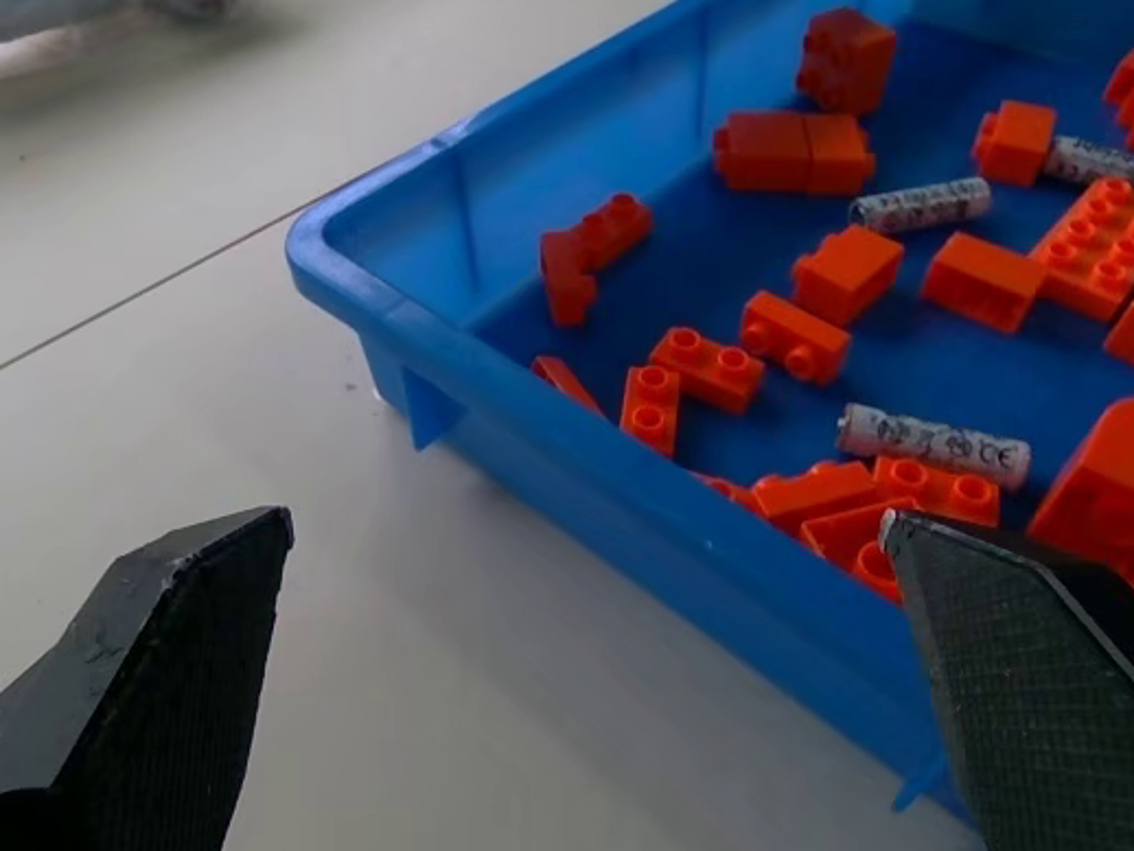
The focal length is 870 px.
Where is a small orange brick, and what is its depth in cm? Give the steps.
Position in the image: (979, 281)
Edges: (933, 261), (1032, 301)
Size in pixels = √((1032 − 933)² + (301 − 261)²) = 107 px
Physical size ≈ 3.0 cm
Distance from the camera = focal length × physical size ÷ size in pixels = 870 × 3.0 ÷ 107 = 24.4 cm
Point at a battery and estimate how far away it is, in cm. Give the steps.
Position in the image: (868, 429)
Edges: (838, 425), (1028, 468)
Size in pixels = √((1028 − 838)² + (468 − 425)²) = 195 px
Physical size ≈ 4.6 cm
Distance from the camera = focal length × physical size ÷ size in pixels = 870 × 4.6 ÷ 195 = 20.5 cm
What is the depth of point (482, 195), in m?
0.24
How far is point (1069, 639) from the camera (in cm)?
6.8
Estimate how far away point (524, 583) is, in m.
0.21
